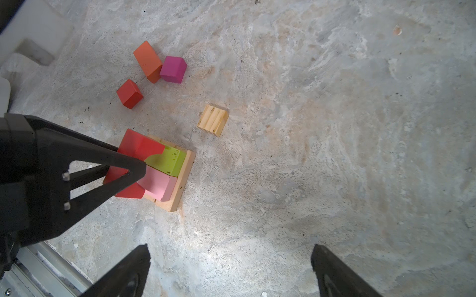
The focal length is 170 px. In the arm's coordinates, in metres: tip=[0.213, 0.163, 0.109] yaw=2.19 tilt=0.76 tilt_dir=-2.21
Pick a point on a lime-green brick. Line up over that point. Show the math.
Lime-green brick: pixel (170, 162)
Going straight down, the gripper lands at: (252, 230)
Error right in the image ≈ -0.090 m
Error up in the image ≈ 0.073 m
Image right, in the arm's axes = (cos(yaw), sin(yaw)) = (cos(2.19), sin(2.19)) = (-0.580, 0.814)
Image up, in the arm's axes = (-sin(yaw), cos(yaw)) = (-0.814, -0.580)
Move = error right · image right + error up · image up = -0.090 · (-0.580, 0.814) + 0.073 · (-0.814, -0.580) = (-0.007, -0.116) m
New position = tip + move = (0.213, 0.163) + (-0.007, -0.116) = (0.206, 0.047) m
Distance to move = √((-0.007)² + (-0.116)²) = 0.116 m
Lined up before the move (within 0.02 m)? 0.116 ≥ 0.02, so no
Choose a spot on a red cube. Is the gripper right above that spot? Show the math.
Red cube: pixel (129, 94)
Going straight down, the gripper lands at: (252, 230)
Error right in the image ≈ -0.178 m
Error up in the image ≈ 0.182 m
Image right, in the arm's axes = (cos(yaw), sin(yaw)) = (cos(2.19), sin(2.19)) = (-0.580, 0.814)
Image up, in the arm's axes = (-sin(yaw), cos(yaw)) = (-0.814, -0.580)
Move = error right · image right + error up · image up = -0.178 · (-0.580, 0.814) + 0.182 · (-0.814, -0.580) = (-0.045, -0.250) m
New position = tip + move = (0.213, 0.163) + (-0.045, -0.250) = (0.168, -0.087) m
Distance to move = √((-0.045)² + (-0.250)²) = 0.254 m
Lined up (within 0.02 m)? 0.254 ≥ 0.02, so no
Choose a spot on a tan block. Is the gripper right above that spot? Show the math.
Tan block: pixel (213, 120)
Going straight down, the gripper lands at: (252, 230)
Error right in the image ≈ -0.042 m
Error up in the image ≈ 0.123 m
Image right, in the arm's axes = (cos(yaw), sin(yaw)) = (cos(2.19), sin(2.19)) = (-0.580, 0.814)
Image up, in the arm's axes = (-sin(yaw), cos(yaw)) = (-0.814, -0.580)
Move = error right · image right + error up · image up = -0.042 · (-0.580, 0.814) + 0.123 · (-0.814, -0.580) = (-0.076, -0.106) m
New position = tip + move = (0.213, 0.163) + (-0.076, -0.106) = (0.137, 0.057) m
Distance to move = √((-0.076)² + (-0.106)²) = 0.130 m
Lined up (within 0.02 m)? 0.130 ≥ 0.02, so no
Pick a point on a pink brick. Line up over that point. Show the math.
Pink brick: pixel (157, 184)
Going straight down, the gripper lands at: (252, 230)
Error right in the image ≈ -0.106 m
Error up in the image ≈ 0.049 m
Image right, in the arm's axes = (cos(yaw), sin(yaw)) = (cos(2.19), sin(2.19)) = (-0.580, 0.814)
Image up, in the arm's axes = (-sin(yaw), cos(yaw)) = (-0.814, -0.580)
Move = error right · image right + error up · image up = -0.106 · (-0.580, 0.814) + 0.049 · (-0.814, -0.580) = (0.022, -0.115) m
New position = tip + move = (0.213, 0.163) + (0.022, -0.115) = (0.235, 0.048) m
Distance to move = √(0.022² + (-0.115)²) = 0.117 m
Lined up before the move (within 0.02 m)? 0.117 ≥ 0.02, so no
